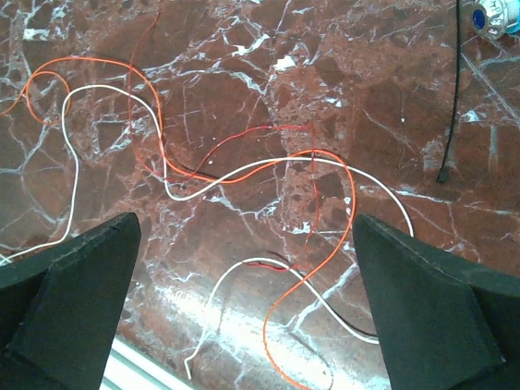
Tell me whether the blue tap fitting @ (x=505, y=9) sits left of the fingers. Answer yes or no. No.
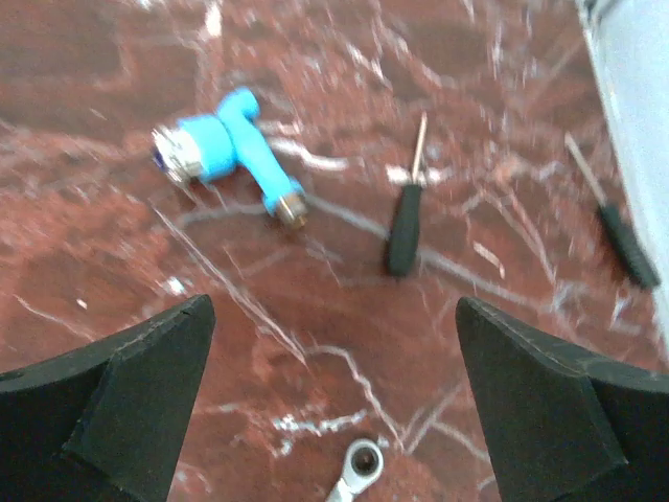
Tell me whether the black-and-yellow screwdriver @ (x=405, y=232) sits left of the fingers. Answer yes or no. No.
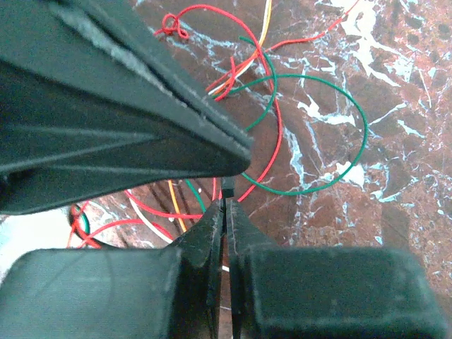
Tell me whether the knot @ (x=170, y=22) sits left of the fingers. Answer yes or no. Yes.
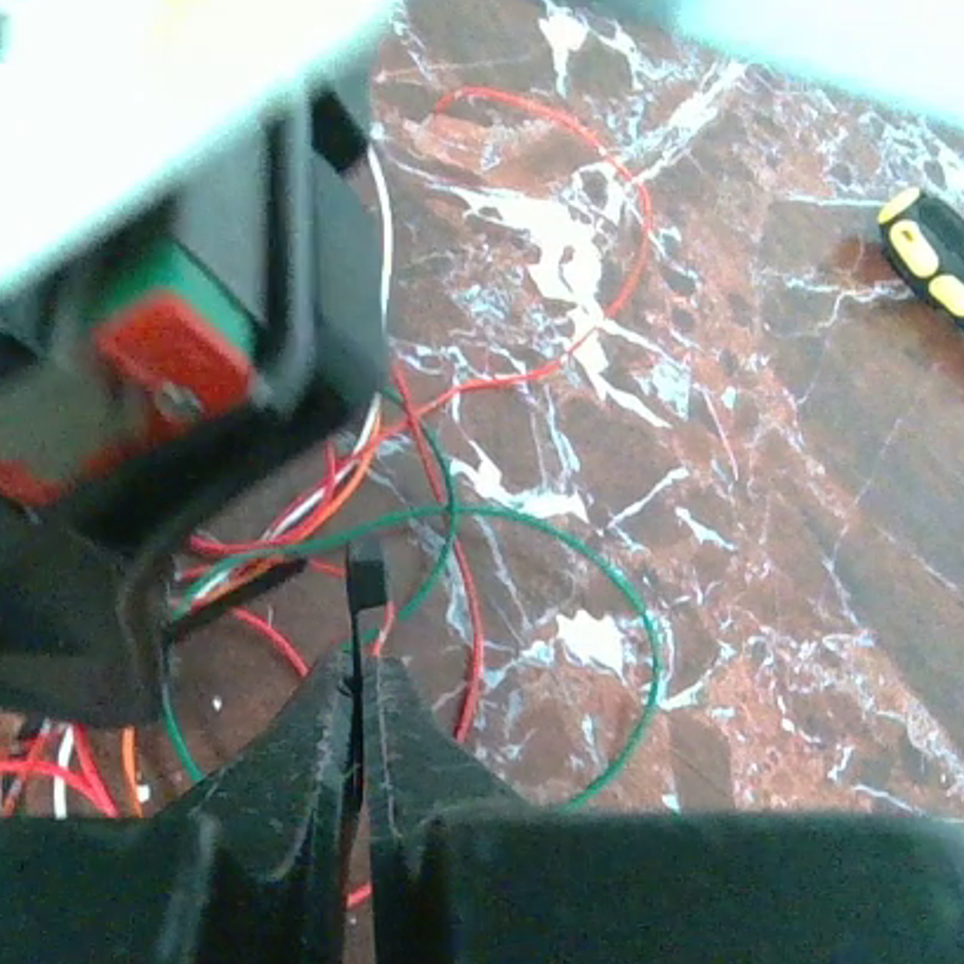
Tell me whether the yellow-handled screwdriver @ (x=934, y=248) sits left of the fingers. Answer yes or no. No.
